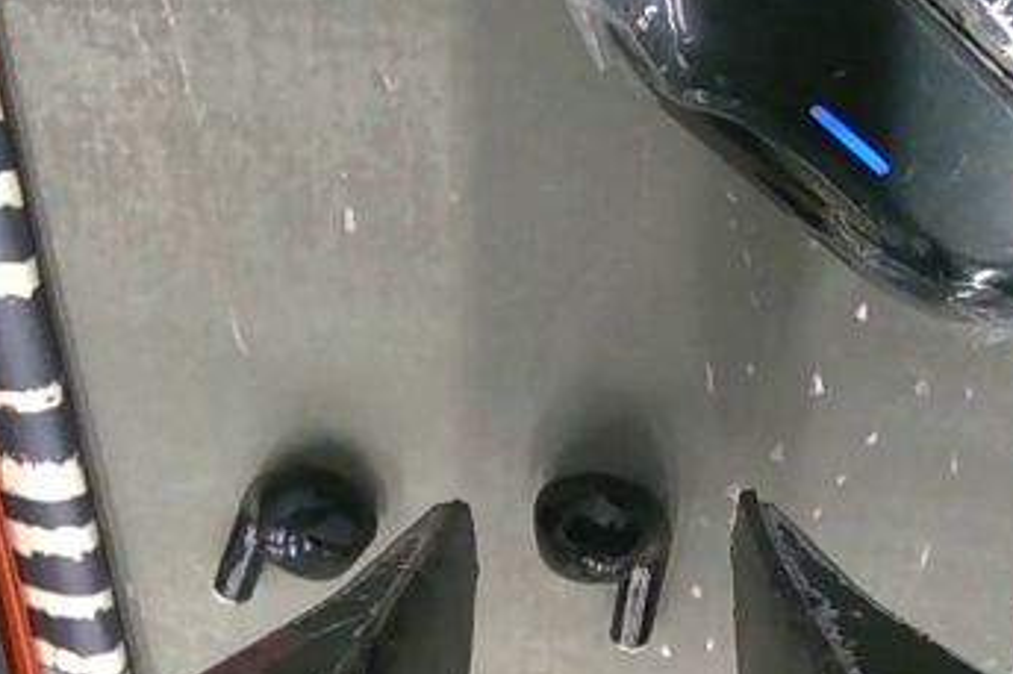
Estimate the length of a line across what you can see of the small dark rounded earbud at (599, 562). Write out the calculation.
True span ≈ 1.6 cm
Edge pixels: (546, 562), (664, 562)
Span in pixels = 664 - 546 = 118 px
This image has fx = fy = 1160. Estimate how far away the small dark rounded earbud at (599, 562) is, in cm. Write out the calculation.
Distance from the camera = focal length · true span / span in pixels = 1160 · 1.6 / 118 = 15.7 cm
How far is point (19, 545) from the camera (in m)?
0.172
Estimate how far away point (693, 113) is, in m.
0.116
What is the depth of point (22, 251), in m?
0.150
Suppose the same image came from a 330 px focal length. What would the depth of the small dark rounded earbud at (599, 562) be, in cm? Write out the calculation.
Distance from the camera = focal length · true span / span in pixels = 330 · 1.6 / 118 = 4.5 cm
